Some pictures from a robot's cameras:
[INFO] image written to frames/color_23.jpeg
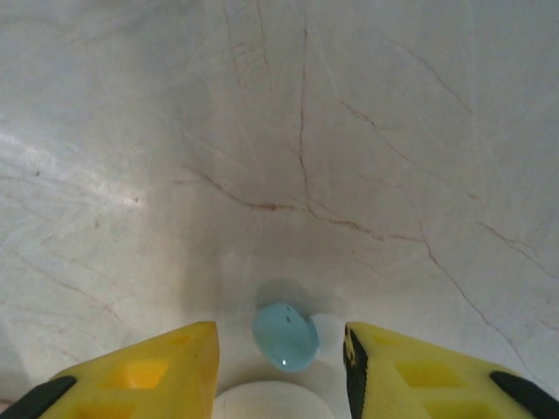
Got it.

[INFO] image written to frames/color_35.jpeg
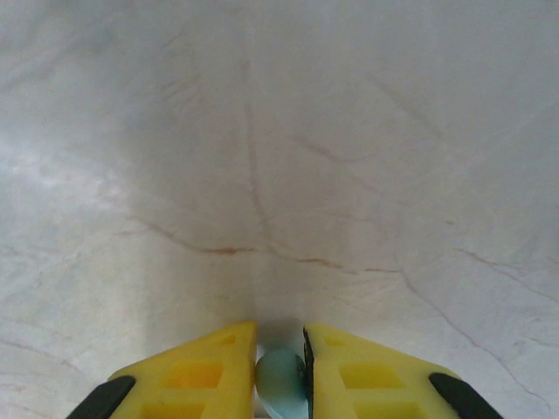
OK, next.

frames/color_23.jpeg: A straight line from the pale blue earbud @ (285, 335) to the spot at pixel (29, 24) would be 9.6 centimetres long.
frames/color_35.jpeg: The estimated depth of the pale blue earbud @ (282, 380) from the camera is 8.4 centimetres.
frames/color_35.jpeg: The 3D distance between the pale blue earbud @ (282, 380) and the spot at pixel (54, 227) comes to 6.3 centimetres.
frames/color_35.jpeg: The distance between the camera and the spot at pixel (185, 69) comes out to 6.1 centimetres.
